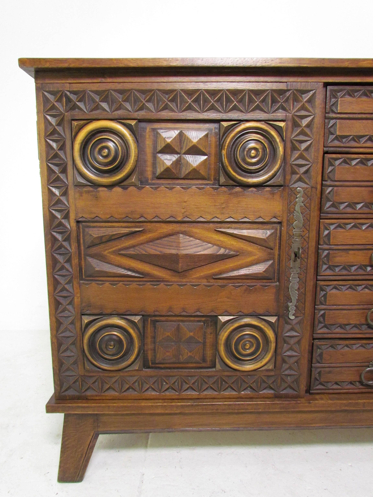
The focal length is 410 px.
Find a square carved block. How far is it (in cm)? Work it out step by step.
Location: (179, 153)
Edge pixels: (140, 153), (218, 153)
Size in the image = 218 - 140 = 78 px
Real size ≈ 15.8 cm
Depth = focal length · real size / size in the image = 410 · 15.8 / 78 = 83.1 cm
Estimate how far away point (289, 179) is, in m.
0.834
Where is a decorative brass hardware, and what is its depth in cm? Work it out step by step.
Location: (295, 252)
Edge pixels: (291, 318), (300, 188)
Size in the image = √((300 - 291)² + (318 - 188)²) = 130 px
Real size ≈ 27.1 cm
Depth = focal length · real size / size in the image = 410 · 27.1 / 130 = 85.5 cm
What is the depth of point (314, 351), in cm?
89.0
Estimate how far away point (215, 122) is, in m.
0.831
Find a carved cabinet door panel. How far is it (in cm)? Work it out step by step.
Location: (181, 236)
Edge pixels: (181, 82), (181, 395)
Size in the image = 395 - 82 = 313 px
Real size ≈ 65.2 cm
Depth = focal length · real size / size in the image = 410 · 65.2 / 313 = 85.4 cm
